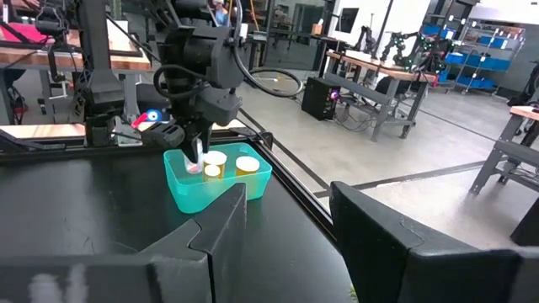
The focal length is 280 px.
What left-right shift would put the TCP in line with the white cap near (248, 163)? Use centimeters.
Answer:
5.0 cm left
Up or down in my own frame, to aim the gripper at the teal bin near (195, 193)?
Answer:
down
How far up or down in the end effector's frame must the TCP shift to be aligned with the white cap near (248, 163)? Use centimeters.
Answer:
15.9 cm down
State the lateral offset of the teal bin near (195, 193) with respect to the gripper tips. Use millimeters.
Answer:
131 mm left
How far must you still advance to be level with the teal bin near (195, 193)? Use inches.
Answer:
12.1 in
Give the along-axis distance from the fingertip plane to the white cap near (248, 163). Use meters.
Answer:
0.396 m
